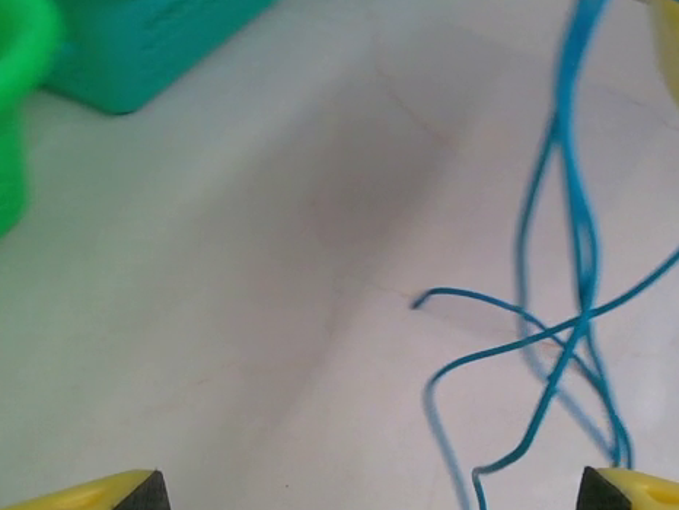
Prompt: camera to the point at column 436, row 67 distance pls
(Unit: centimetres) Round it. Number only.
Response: 42

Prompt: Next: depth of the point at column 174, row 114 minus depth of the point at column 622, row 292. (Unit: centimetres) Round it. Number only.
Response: 5

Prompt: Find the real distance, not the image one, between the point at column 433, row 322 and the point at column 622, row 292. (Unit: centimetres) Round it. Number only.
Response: 11

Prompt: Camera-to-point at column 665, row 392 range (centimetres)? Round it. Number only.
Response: 26

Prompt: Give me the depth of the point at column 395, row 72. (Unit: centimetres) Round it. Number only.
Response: 41

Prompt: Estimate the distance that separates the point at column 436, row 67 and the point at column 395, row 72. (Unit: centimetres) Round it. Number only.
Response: 3

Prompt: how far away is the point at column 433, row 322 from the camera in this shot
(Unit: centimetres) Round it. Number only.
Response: 28

